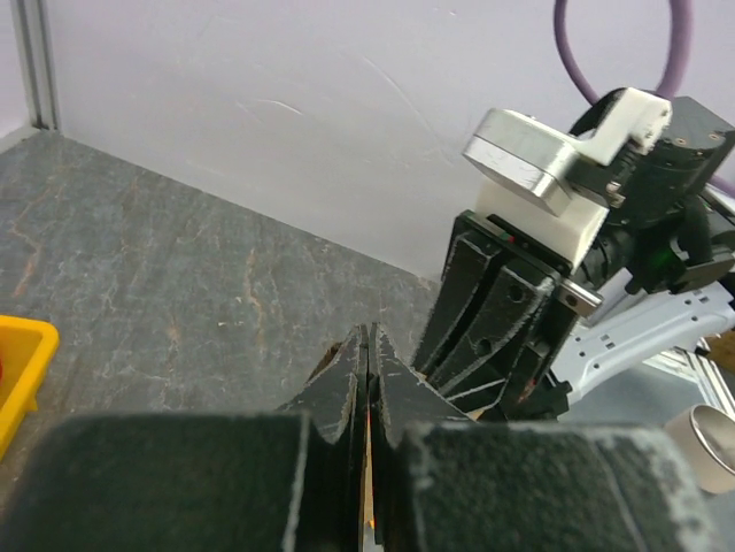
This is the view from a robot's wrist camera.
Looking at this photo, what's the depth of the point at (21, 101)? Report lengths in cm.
66.9 cm
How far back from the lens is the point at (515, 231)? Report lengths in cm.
22.1 cm
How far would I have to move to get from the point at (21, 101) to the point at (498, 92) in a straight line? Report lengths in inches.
27.7 in
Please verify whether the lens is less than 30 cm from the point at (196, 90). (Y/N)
N
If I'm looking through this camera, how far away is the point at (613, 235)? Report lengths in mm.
266 mm
